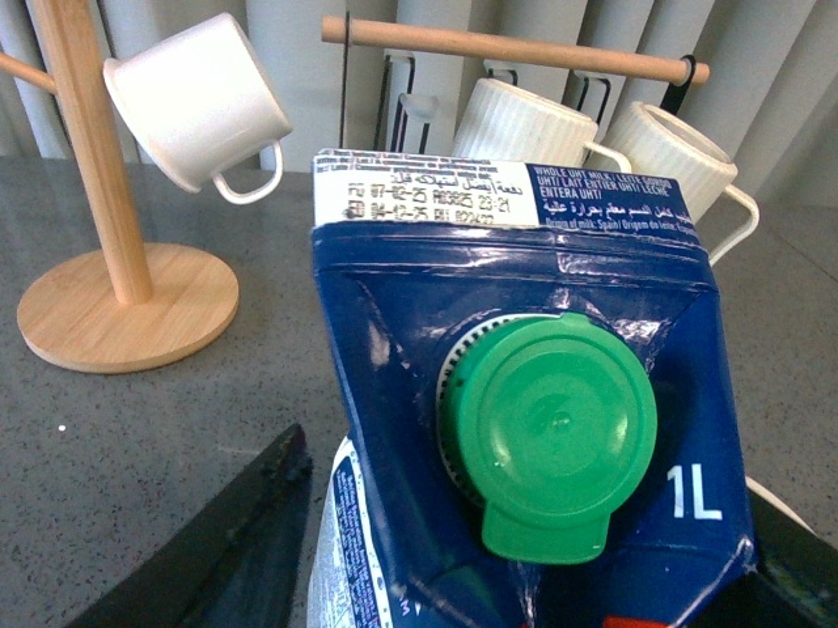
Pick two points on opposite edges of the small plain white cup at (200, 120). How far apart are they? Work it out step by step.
True size ≈ 6.7 cm
Endpoints: (145, 148), (270, 86)
Size in pixels = √((270 - 145)² + (148 - 86)²) = 140 px
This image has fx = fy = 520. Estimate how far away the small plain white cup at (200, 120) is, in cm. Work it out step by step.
Distance = focal length × true size / size in pixels = 520 × 6.7 / 140 = 24.9 cm
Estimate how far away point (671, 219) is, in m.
0.092
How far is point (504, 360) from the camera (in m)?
0.068
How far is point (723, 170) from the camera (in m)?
0.283
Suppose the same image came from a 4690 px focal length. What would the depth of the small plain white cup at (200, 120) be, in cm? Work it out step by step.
Distance = focal length × true size / size in pixels = 4690 × 6.7 / 140 = 224.4 cm
